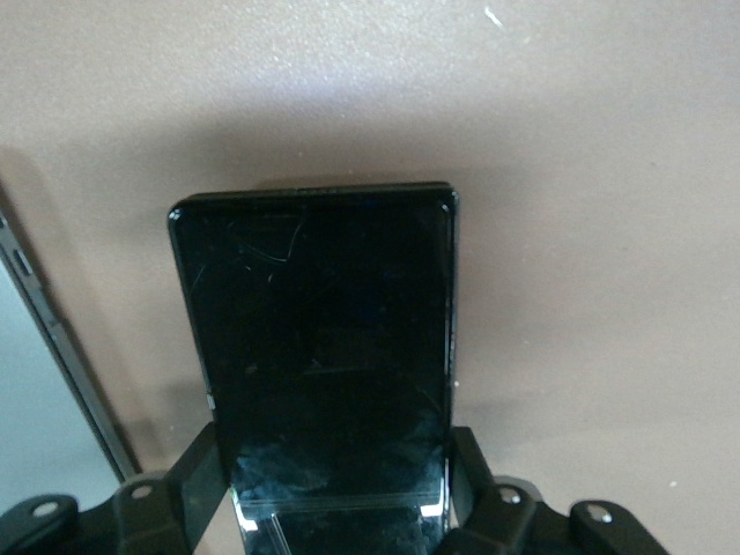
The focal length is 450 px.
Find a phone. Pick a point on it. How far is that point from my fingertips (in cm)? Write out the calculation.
Where the fingertips would meet: at (343, 442), depth ≈ 16.4 cm
Phone: at (319, 289), depth ≈ 11.5 cm
Ahead = object depth - fingertip depth = 11.5 - 16.4 = -4.9 cm
Right of the fingertips ≈ -0.3 cm
Down from the fingertips ≈ -5.7 cm
Straight-line distance = sqrt(ahead^2 + right^2 + down^2) = sqrt((-4.9)^2 + (-0.3)^2 + (-5.7)^2) = 7.5 cm
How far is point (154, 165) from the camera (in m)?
0.125
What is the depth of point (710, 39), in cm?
11.5
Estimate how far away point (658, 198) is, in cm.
13.0
